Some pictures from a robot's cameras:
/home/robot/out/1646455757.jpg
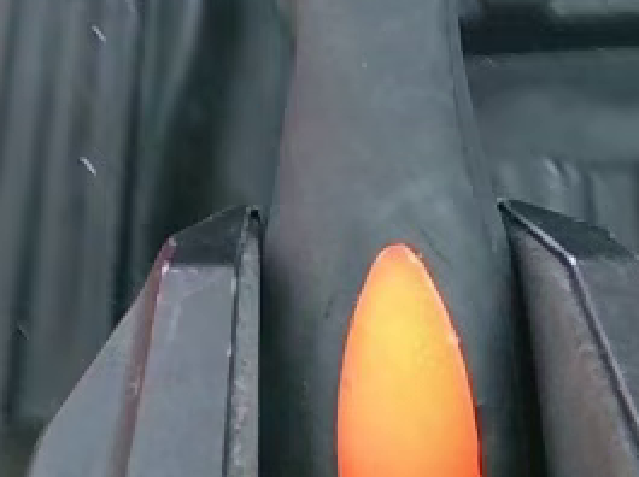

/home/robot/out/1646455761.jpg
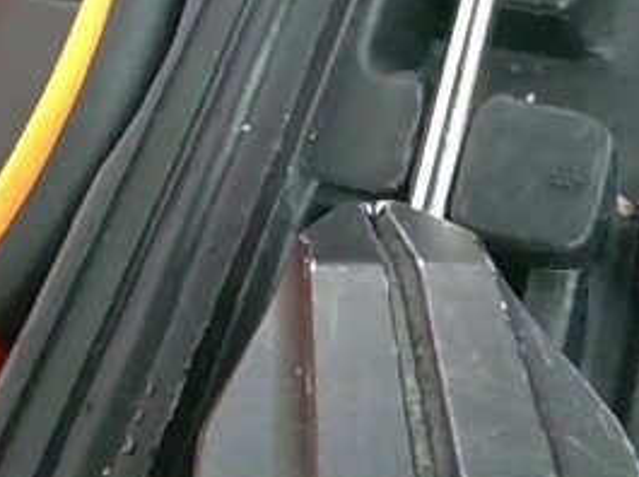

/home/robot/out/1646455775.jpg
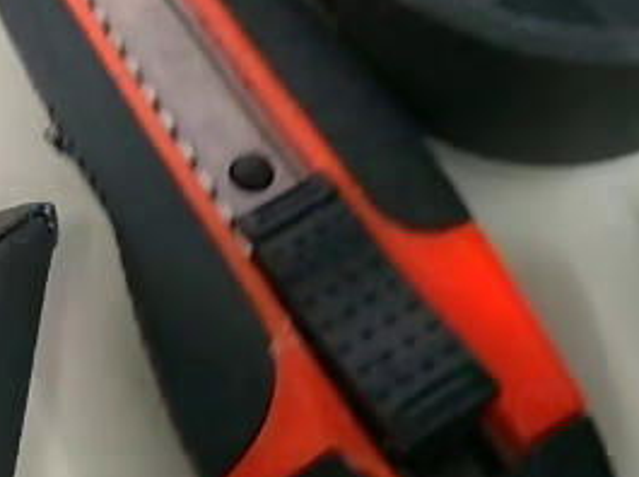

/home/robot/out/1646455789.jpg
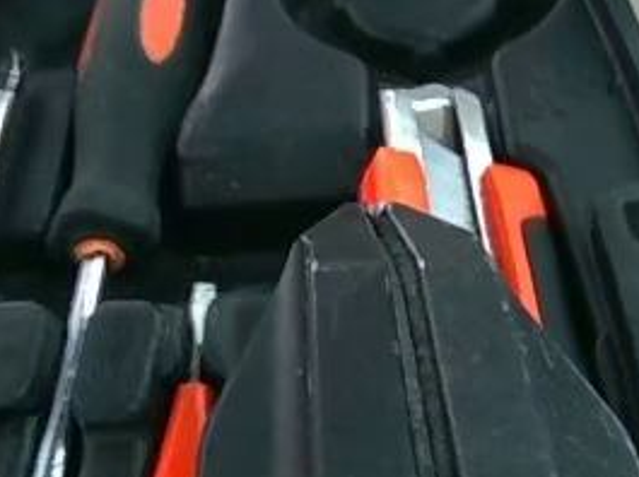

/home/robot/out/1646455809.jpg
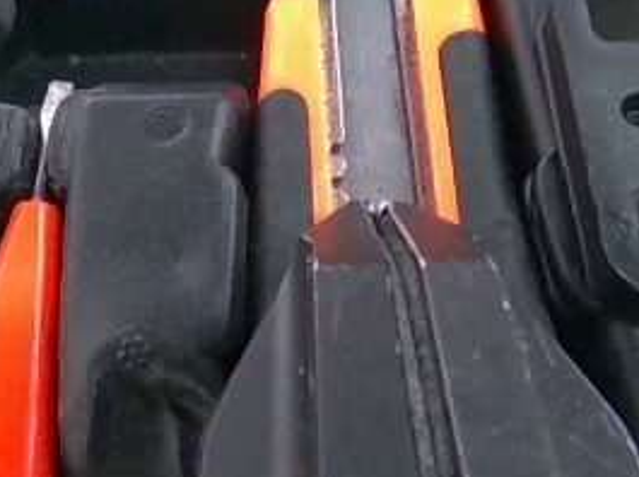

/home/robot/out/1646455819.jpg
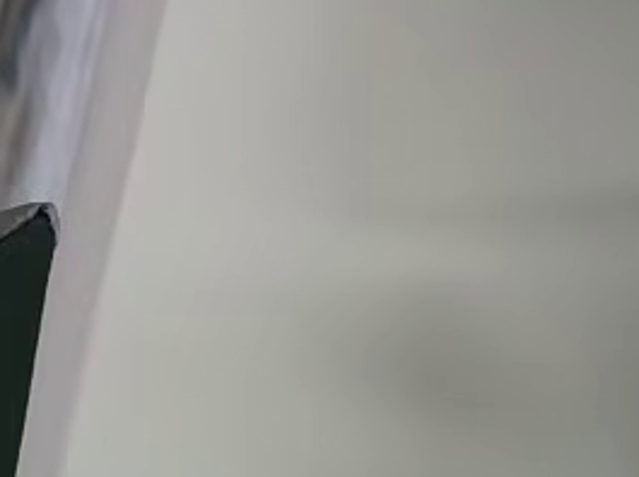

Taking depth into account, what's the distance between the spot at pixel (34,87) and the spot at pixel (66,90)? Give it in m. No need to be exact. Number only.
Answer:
0.03
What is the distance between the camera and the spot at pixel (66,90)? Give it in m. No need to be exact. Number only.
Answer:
0.31
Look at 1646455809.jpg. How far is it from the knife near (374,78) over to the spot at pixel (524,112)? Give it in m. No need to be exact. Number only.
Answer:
0.02
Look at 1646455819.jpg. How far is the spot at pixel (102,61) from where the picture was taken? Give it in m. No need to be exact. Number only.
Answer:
0.29
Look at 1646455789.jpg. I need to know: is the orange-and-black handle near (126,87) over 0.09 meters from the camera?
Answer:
Yep
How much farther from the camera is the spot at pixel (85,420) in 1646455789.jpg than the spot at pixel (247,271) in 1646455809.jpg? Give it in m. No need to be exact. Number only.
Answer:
0.03
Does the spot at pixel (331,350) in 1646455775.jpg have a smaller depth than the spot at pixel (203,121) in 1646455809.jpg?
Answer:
Yep
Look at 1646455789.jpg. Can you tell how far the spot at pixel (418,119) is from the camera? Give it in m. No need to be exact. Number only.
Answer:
0.17
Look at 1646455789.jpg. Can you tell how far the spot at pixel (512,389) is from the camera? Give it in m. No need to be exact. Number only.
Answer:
0.06
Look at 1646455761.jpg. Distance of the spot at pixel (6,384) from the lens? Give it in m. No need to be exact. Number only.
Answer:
0.10
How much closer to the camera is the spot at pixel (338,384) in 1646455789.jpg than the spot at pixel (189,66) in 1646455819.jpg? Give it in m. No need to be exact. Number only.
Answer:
0.18
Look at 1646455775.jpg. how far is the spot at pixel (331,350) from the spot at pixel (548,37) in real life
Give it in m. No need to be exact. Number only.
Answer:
0.04
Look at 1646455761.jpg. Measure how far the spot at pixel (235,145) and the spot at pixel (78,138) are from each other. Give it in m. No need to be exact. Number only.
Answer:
0.02
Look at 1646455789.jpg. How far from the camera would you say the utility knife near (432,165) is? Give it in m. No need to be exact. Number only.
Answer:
0.16
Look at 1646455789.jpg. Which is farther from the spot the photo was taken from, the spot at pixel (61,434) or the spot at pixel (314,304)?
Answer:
spot at pixel (61,434)
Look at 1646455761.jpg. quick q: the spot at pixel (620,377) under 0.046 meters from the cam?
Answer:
Nope
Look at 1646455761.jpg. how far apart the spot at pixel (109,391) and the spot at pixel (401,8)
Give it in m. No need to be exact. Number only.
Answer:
0.06
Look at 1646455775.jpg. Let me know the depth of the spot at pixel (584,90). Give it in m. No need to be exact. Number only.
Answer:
0.10
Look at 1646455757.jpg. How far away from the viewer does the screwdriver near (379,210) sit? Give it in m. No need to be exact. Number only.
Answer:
0.08
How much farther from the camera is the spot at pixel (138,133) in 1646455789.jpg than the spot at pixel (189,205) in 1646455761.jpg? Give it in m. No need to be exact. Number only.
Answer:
0.06
